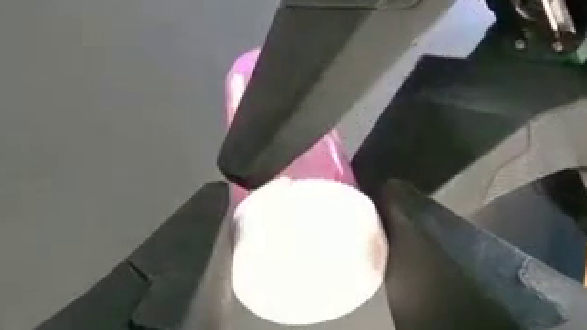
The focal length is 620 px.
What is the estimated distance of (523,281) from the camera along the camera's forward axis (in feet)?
0.24

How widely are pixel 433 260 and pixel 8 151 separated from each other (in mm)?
185

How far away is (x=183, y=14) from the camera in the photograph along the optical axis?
0.913 feet

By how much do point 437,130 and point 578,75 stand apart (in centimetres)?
3.2

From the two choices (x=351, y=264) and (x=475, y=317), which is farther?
(x=351, y=264)

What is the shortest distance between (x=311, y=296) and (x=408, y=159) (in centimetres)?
4.2

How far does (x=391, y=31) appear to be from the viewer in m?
0.10

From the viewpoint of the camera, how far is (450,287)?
78 mm

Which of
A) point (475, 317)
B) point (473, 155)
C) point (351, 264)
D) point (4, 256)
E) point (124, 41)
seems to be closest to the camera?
point (475, 317)

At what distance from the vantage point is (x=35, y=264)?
218mm

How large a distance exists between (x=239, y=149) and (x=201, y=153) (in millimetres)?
170

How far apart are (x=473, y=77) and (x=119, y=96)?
15.7 cm

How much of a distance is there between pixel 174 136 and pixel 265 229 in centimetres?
17.7

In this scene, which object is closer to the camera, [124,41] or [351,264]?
[351,264]

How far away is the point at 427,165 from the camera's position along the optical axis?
122 mm

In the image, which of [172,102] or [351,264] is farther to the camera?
[172,102]

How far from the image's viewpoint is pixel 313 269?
0.311 ft

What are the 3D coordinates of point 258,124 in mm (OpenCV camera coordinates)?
(-6, -7, 100)

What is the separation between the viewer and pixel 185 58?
0.899 feet

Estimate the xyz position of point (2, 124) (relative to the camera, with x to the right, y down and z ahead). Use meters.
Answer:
(-0.107, -0.015, 0.221)

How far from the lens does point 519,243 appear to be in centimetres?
38.0

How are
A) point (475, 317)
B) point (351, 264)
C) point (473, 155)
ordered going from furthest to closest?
1. point (473, 155)
2. point (351, 264)
3. point (475, 317)

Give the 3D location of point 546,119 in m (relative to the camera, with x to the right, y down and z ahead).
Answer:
(0.048, -0.009, 0.120)
